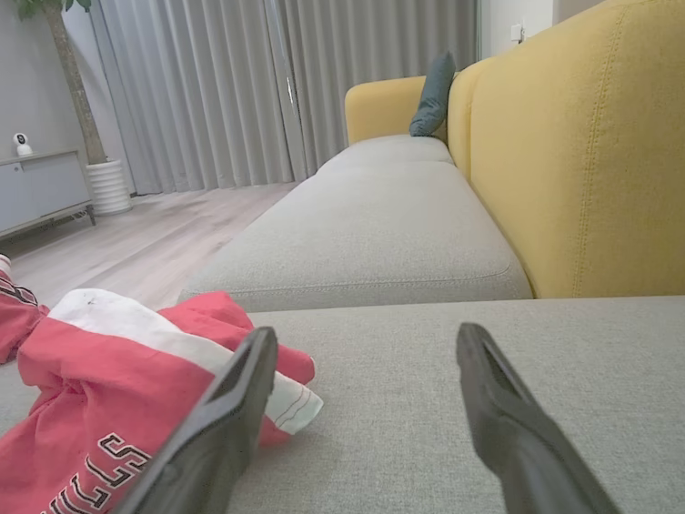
As far as I can tell, point (424, 154) is 180.6 cm from the camera.
As far as I can tell, point (59, 44) is 319.0 cm from the camera.
Point (42, 341) sits 24.6 cm from the camera.
The distance from point (424, 154) to point (33, 465) is 173.6 cm.
Of the two, point (301, 226) and point (96, 114), the one nearest the camera is point (301, 226).
In this image, the depth of point (316, 485) is roughly 23.6 cm.
From the viewpoint of this photo, point (33, 465) is 21.5 cm away.
